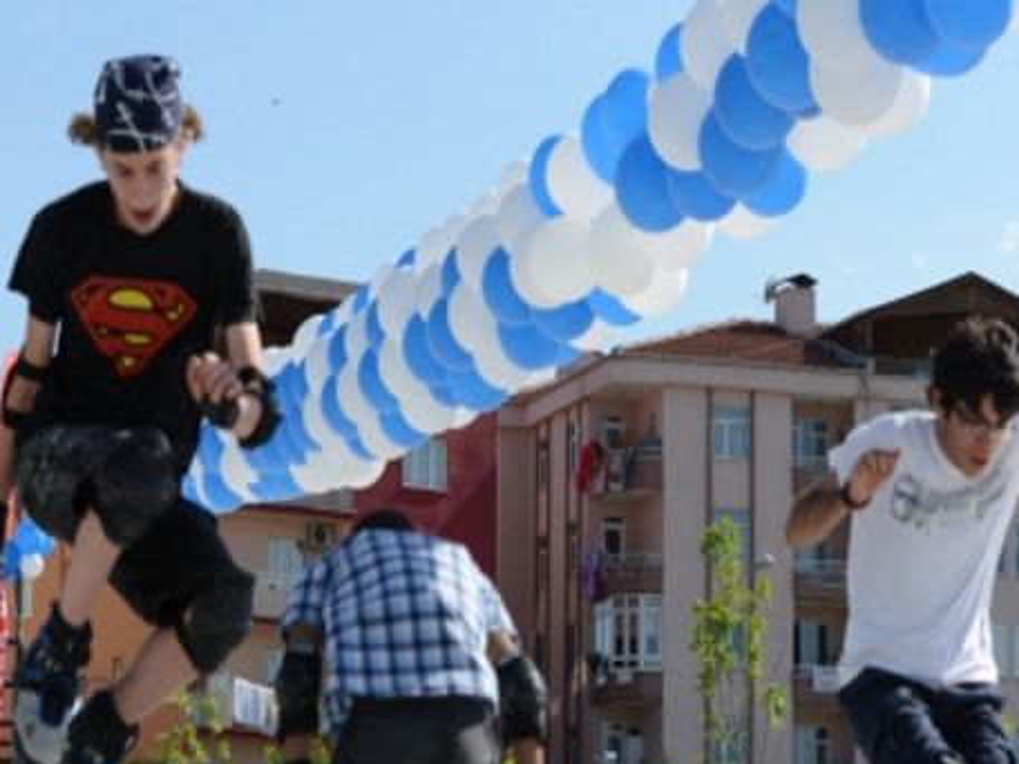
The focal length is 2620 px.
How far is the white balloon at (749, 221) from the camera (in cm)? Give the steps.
Endpoints: (717, 226), (774, 221)
Actual size ≈ 24.7 cm
Apparent size = √((774 − 717)² + (226 − 221)²) = 57 px
Distance = focal length × actual size ÷ apparent size = 2620 × 24.7 ÷ 57 = 1135.3 cm
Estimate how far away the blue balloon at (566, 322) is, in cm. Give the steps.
Endpoints: (538, 327), (593, 315)
Actual size ≈ 26.4 cm
Apparent size = √((593 − 538)² + (327 − 315)²) = 56 px
Distance = focal length × actual size ÷ apparent size = 2620 × 26.4 ÷ 56 = 1235.1 cm
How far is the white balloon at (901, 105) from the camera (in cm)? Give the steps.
Endpoints: (921, 73), (881, 138)
Actual size ≈ 29.9 cm
Apparent size = √((921 − 881)² + (138 − 73)²) = 76 px
Distance = focal length × actual size ÷ apparent size = 2620 × 29.9 ÷ 76 = 1030.8 cm
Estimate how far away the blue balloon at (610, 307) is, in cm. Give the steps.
Endpoints: (587, 297), (635, 324)
Actual size ≈ 26.1 cm
Apparent size = √((635 − 587)² + (324 − 297)²) = 55 px
Distance = focal length × actual size ÷ apparent size = 2620 × 26.1 ÷ 55 = 1243.3 cm
